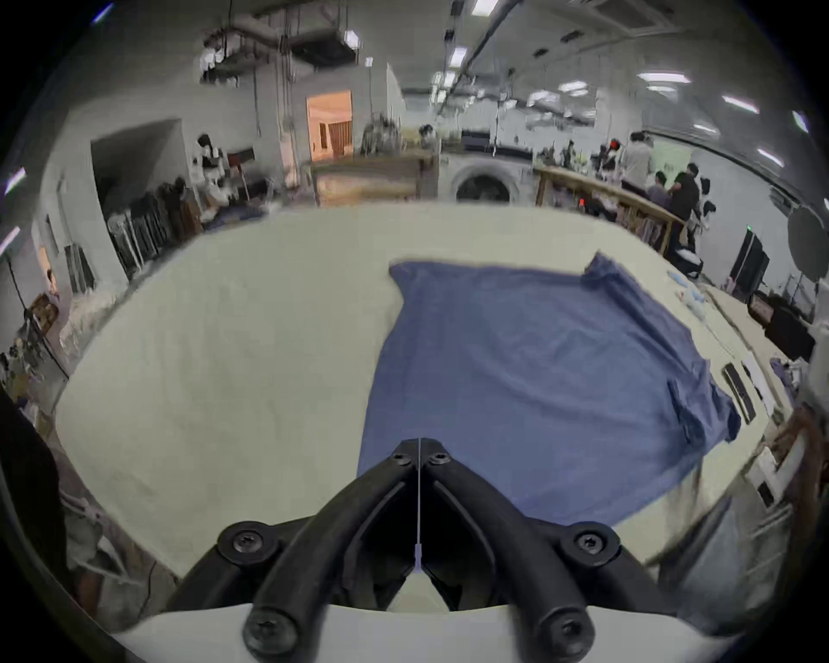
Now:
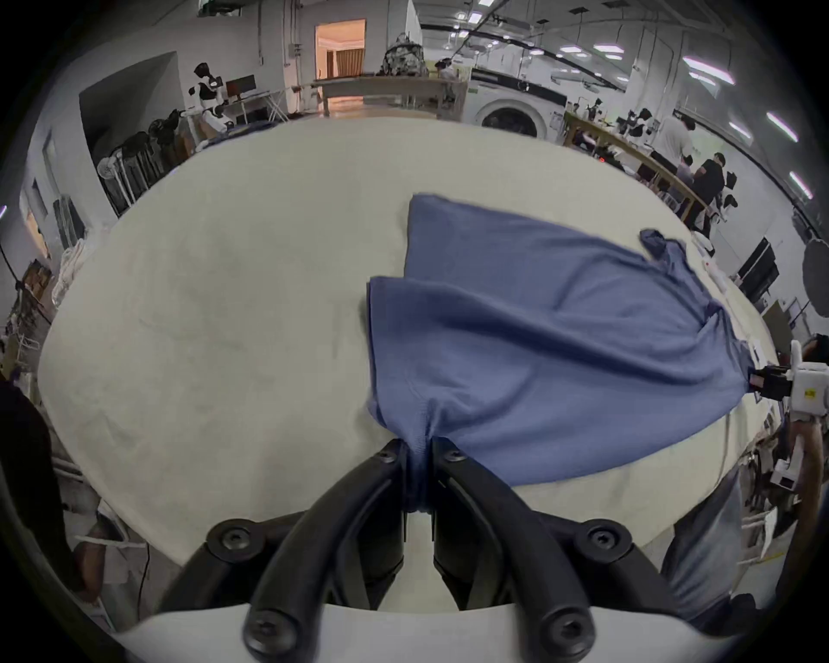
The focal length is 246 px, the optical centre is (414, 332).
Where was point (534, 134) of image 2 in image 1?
[506, 195]
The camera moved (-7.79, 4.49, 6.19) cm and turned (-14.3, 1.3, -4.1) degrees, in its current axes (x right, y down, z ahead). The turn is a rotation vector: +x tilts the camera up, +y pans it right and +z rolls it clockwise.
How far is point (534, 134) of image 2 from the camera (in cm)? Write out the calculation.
Match in image 1: (506, 195)
Lens distortion: too large to triangulate
Depth by eye: about 103.6 cm
